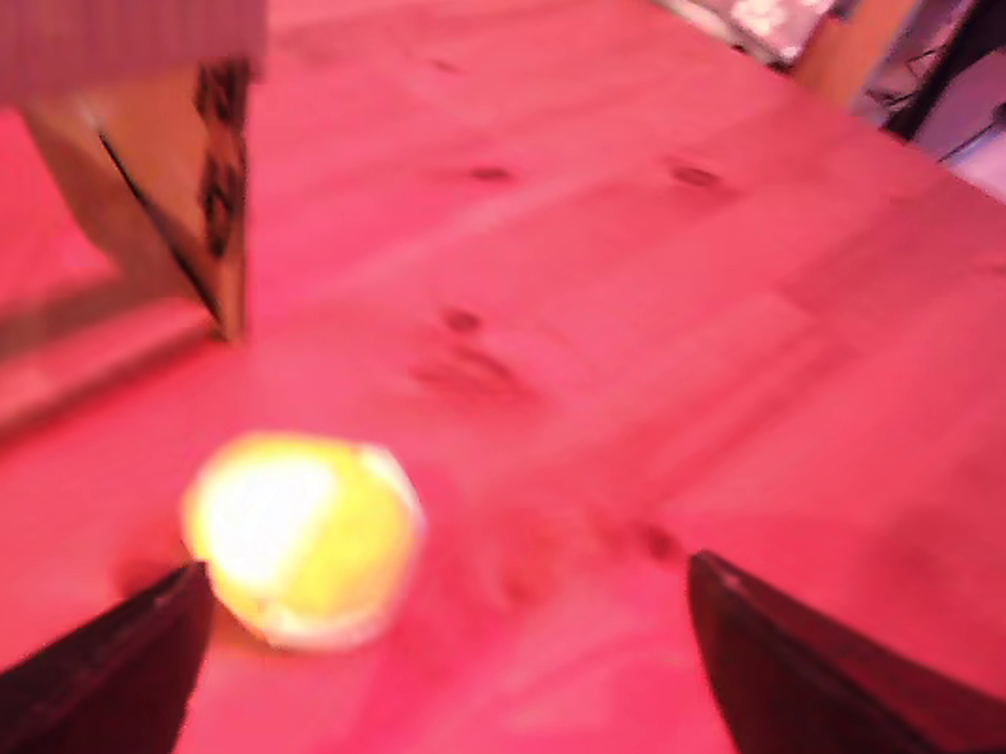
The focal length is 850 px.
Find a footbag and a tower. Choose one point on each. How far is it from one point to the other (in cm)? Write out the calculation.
Footbag: pixel (305, 538), depth ≈ 21.5 cm
Tower: pixel (14, 31), depth ≈ 18.3 cm
Gap in the image plane ≈ 12.9 cm
Depth gap = 21.5 - 18.3 = 3.2 cm
Distance = sqrt(gap in the image plane^2 + depth gap^2) = sqrt(12.9^2 + 3.2^2) = 13.3 cm
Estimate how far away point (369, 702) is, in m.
0.221
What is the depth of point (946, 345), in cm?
37.2
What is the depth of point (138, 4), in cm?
20.0
